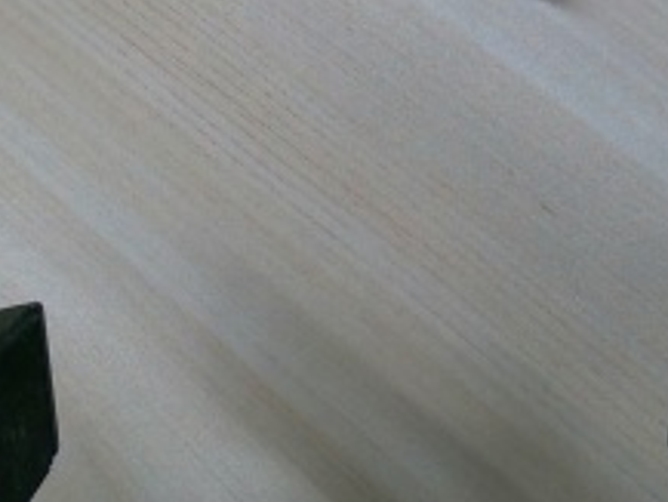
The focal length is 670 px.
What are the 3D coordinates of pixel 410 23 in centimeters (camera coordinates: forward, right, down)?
(14.3, 1.6, -4.7)

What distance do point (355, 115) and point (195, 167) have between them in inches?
1.41

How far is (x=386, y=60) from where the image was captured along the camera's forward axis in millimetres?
142

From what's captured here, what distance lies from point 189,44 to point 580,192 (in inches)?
3.46

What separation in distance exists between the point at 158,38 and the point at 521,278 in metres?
0.093

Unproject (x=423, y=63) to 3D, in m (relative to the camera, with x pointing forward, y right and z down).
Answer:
(0.141, 0.018, -0.039)

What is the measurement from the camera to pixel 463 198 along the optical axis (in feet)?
0.447

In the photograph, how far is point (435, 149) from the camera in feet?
0.454

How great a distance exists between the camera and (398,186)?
0.138 meters

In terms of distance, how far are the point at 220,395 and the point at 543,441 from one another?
64 mm

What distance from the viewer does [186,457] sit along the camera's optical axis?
0.444 feet

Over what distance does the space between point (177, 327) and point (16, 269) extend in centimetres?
4.0

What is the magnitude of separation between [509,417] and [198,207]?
3.00 inches

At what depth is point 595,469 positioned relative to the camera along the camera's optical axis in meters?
0.126

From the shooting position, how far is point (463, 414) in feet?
0.427

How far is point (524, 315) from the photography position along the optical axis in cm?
13.2

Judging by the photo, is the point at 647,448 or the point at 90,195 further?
the point at 90,195

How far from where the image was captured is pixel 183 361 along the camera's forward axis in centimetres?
13.8

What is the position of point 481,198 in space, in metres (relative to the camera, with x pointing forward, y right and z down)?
(0.136, 0.029, -0.010)
